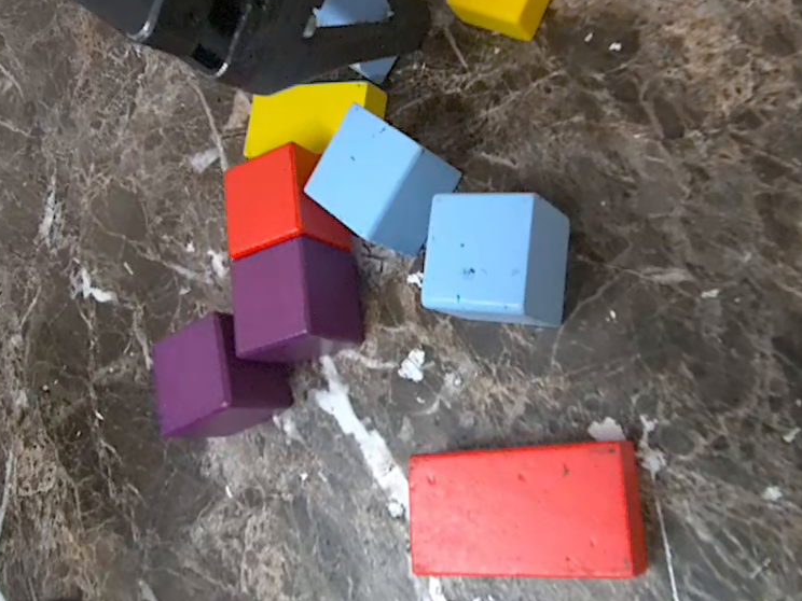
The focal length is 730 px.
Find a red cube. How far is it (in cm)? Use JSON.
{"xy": [275, 199], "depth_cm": 22.6}
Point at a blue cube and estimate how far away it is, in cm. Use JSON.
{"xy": [381, 191], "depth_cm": 20.8}
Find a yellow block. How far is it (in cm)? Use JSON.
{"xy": [315, 111], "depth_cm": 24.8}
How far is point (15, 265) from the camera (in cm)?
32.9
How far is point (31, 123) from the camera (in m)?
0.347
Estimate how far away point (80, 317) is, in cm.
30.1
